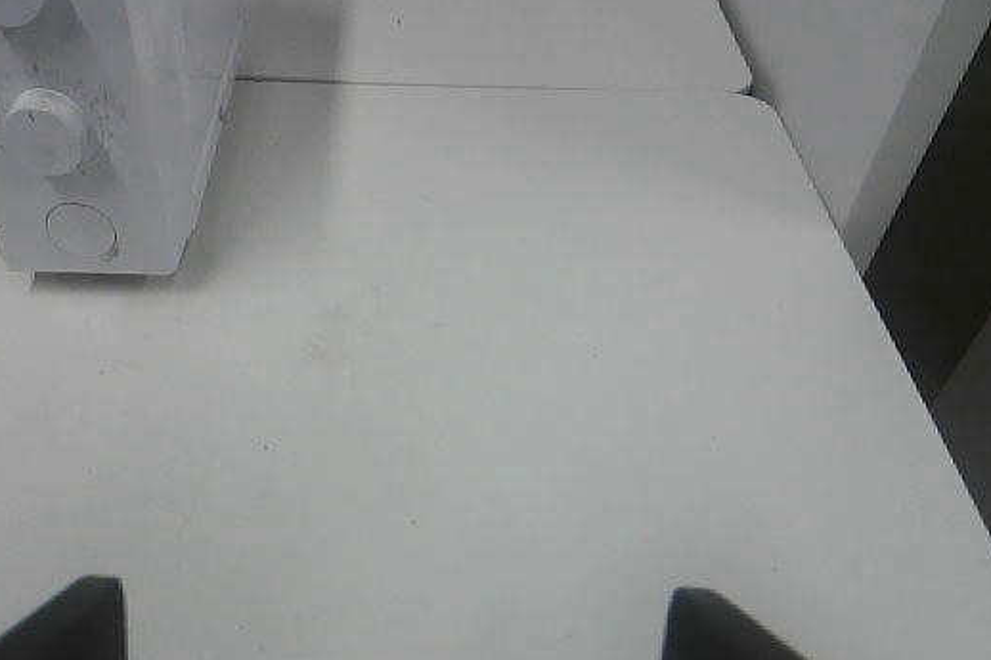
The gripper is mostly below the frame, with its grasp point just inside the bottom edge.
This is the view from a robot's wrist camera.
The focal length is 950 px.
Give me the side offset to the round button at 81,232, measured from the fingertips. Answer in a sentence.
Centering the tool tip on the round button at 81,232 calls for a sideways translation of 6.4 inches left.

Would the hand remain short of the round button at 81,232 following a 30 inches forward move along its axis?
Nope

